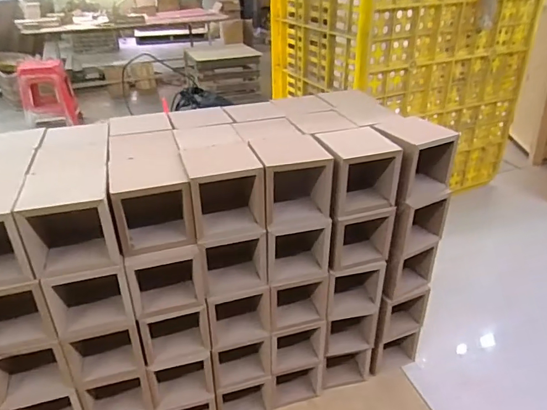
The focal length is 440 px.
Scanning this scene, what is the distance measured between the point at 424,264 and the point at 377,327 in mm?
90

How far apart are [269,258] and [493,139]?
27.37 inches

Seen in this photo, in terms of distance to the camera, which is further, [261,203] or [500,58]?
[500,58]

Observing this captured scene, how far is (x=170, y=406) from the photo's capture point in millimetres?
445

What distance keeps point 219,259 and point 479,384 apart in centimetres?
35.7

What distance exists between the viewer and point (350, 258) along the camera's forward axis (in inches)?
18.18

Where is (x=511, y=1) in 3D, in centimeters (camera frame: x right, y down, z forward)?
(41.1, -35.2, 75.6)

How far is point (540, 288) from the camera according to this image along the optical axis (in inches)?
27.29

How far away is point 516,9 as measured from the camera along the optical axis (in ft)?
2.519

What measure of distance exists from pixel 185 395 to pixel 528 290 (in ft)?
1.838

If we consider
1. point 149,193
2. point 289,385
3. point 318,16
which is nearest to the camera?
point 149,193

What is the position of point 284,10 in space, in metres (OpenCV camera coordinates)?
(0.022, -0.378, 0.849)

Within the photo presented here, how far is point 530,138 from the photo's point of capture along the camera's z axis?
1056 mm

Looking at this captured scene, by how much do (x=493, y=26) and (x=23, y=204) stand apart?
2.592 feet

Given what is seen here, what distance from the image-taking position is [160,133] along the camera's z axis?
437 millimetres

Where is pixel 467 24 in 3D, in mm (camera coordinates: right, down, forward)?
(326, -304, 734)

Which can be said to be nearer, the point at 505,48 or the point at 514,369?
the point at 514,369

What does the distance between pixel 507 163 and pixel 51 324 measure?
108.4 centimetres

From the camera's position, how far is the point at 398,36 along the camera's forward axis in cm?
69.2

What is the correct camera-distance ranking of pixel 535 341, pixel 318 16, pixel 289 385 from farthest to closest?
pixel 318 16
pixel 535 341
pixel 289 385

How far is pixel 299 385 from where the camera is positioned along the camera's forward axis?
0.521 metres

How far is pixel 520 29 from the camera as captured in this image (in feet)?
2.607

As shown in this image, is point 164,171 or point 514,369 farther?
point 514,369
